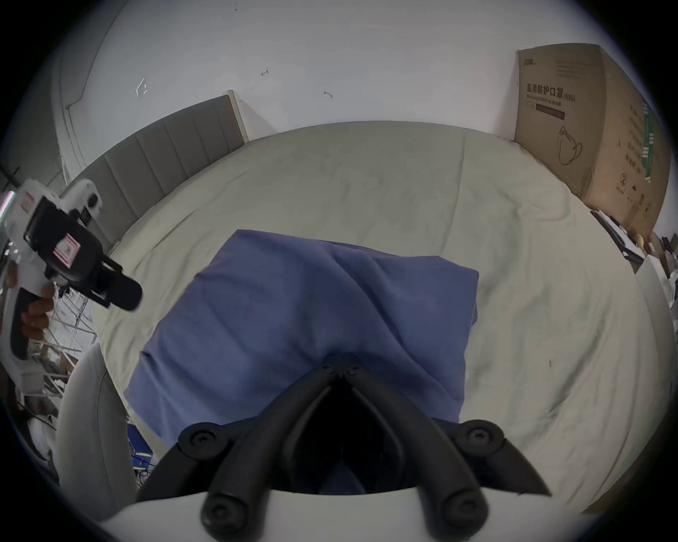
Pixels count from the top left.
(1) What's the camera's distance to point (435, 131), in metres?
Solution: 0.565 metres
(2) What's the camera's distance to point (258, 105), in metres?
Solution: 0.858 metres
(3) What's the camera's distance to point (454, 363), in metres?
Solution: 0.101 metres
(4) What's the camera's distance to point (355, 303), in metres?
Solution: 0.122 metres
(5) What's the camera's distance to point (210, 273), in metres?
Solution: 0.149 metres
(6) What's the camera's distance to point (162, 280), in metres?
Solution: 0.225 metres
